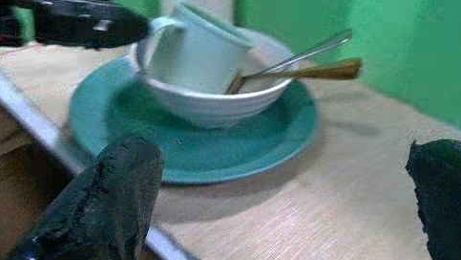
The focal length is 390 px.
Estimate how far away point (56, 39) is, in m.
0.234
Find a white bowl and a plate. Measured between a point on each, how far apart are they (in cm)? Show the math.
White bowl: pixel (204, 110), depth ≈ 30.2 cm
Plate: pixel (113, 105), depth ≈ 36.4 cm
Gap across the image ≈ 9.6 cm
Depth gap = 36.4 - 30.2 = 6.2 cm
Straight-line distance = √(gap across the image² + depth gap²) = √(9.6² + 6.2²) = 11.4 cm
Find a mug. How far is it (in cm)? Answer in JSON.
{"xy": [199, 52], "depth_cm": 31.9}
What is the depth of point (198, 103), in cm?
29.5
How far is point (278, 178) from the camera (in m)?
0.321
